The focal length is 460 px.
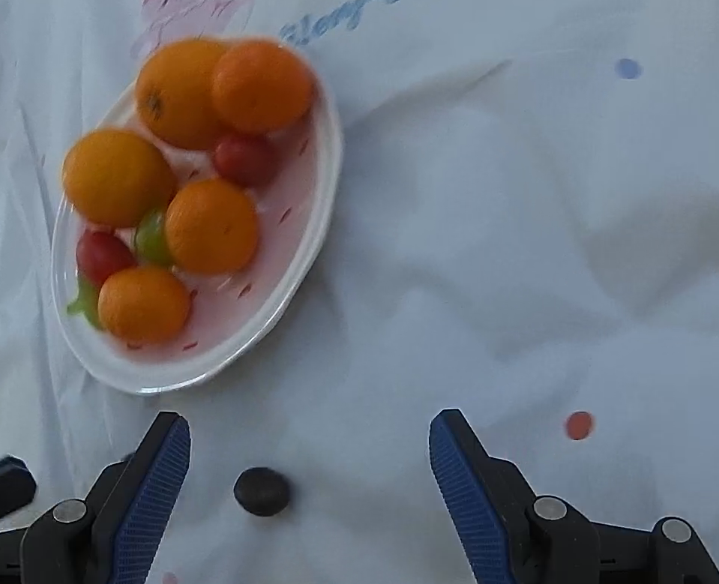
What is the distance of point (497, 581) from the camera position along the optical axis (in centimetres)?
6.9

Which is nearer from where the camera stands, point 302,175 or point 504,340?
point 504,340

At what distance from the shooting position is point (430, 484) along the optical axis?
0.155m

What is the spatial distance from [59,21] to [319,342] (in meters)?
0.409

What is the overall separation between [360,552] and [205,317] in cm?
12.9

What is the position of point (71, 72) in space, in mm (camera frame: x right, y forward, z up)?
(-232, 296, 185)

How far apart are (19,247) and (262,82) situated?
241 mm

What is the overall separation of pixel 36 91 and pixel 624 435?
47.5 cm

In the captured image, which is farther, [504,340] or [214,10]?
[214,10]

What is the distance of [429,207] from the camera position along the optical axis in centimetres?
17.4

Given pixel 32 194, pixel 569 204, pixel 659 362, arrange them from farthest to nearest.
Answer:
1. pixel 32 194
2. pixel 569 204
3. pixel 659 362

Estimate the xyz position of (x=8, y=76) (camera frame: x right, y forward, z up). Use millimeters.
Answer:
(-354, 337, 229)

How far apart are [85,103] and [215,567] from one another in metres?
0.322

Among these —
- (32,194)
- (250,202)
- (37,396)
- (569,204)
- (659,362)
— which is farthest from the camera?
(32,194)

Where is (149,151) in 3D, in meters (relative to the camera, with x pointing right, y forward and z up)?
(-0.106, 0.211, 0.073)

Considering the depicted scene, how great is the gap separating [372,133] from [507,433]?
0.131 m

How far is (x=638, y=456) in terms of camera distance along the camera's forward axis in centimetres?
12.7

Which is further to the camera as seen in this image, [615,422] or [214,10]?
[214,10]

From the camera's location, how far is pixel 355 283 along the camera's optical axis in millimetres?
183

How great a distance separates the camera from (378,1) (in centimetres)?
19.7

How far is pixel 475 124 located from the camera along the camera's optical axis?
0.559 feet

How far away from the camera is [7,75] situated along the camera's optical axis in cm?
33.8

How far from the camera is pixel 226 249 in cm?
19.3
